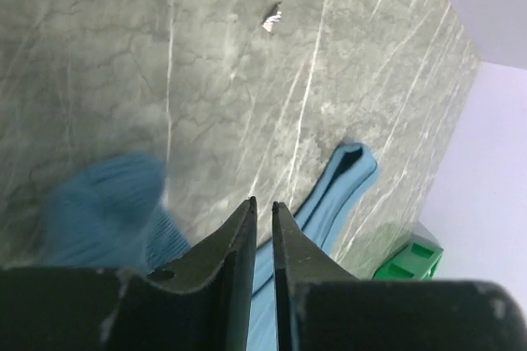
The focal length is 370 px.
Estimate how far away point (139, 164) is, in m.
0.137
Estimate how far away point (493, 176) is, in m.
0.667
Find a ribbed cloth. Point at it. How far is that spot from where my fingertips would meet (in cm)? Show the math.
Where the fingertips would meet: pixel (264, 208), depth ~ 14.9 cm
Ribbed cloth: pixel (106, 217), depth ~ 12.9 cm
Ahead = object depth - fingertip depth = 12.9 - 14.9 = -2.0 cm
Right of the fingertips ~ -5.5 cm
Down from the fingertips ~ 0.1 cm
Straight-line distance = sqrt(ahead**2 + right**2 + down**2) = sqrt((-2.0)**2 + (-5.5)**2 + 0.1**2) = 5.9 cm
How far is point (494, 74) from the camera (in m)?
0.658
